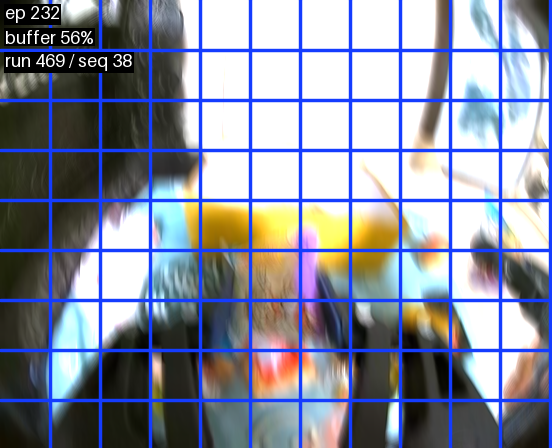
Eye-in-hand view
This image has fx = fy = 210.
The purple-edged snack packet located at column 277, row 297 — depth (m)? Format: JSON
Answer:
{"answer_m": 0.101}
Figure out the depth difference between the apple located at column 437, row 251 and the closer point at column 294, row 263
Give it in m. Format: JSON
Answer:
{"answer_m": 0.202}
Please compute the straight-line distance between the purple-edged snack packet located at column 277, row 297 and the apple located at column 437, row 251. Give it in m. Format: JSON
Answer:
{"answer_m": 0.372}
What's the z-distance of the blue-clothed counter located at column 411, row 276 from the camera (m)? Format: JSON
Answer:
{"answer_m": 0.340}
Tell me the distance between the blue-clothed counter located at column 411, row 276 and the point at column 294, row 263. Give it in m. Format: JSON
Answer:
{"answer_m": 0.351}
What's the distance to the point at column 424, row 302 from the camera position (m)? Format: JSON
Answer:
{"answer_m": 0.288}
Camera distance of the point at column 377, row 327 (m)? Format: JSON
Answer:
{"answer_m": 0.065}
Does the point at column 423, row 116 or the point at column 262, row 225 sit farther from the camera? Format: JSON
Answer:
{"answer": "point at column 423, row 116"}
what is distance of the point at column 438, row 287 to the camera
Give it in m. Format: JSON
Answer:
{"answer_m": 0.312}
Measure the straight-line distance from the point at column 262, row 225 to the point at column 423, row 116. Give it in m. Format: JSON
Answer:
{"answer_m": 0.484}
